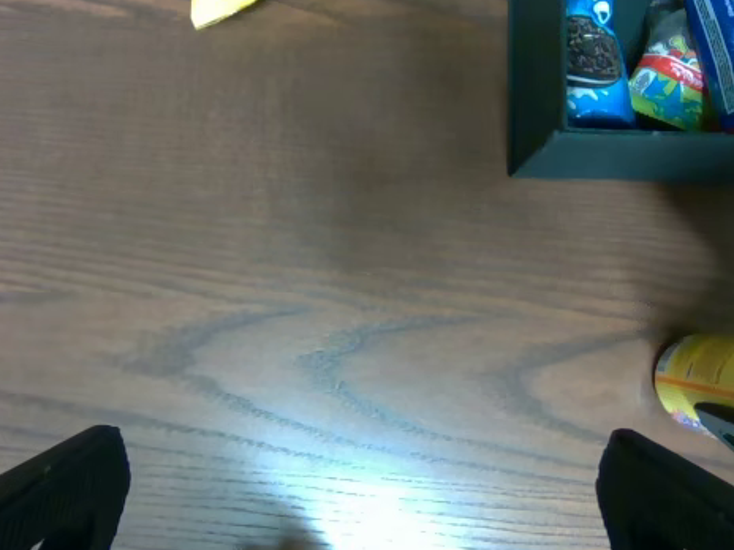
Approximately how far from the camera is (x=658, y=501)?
77 millimetres

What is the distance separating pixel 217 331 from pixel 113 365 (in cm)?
6.7

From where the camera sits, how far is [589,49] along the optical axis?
26.5 cm

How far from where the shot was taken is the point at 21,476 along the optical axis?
7.1 cm

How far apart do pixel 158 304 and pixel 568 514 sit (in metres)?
0.273

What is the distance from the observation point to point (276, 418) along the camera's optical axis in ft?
0.998

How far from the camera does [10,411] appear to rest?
0.304 meters

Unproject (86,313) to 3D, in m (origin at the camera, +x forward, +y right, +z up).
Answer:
(0.309, -0.171, -0.024)

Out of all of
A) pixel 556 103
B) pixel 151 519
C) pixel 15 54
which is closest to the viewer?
pixel 556 103

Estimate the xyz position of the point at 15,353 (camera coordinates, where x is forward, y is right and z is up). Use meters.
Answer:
(0.307, -0.215, -0.048)

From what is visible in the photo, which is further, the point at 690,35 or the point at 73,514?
the point at 690,35

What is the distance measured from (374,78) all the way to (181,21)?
129mm

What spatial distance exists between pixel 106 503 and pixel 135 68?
30.5cm

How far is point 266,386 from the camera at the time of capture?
1.002ft

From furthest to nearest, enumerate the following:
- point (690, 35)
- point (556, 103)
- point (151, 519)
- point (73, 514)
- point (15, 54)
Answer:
point (15, 54) → point (151, 519) → point (690, 35) → point (556, 103) → point (73, 514)

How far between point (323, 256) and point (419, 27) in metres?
0.157

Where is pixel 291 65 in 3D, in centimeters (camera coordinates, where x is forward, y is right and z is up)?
(32.1, -4.7, 13.2)

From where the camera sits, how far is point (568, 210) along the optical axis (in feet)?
1.028

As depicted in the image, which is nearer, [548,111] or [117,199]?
[548,111]

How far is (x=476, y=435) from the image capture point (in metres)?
0.303

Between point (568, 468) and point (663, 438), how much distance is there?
59 millimetres

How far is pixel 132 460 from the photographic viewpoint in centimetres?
30.2

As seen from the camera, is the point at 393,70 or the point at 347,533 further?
the point at 393,70
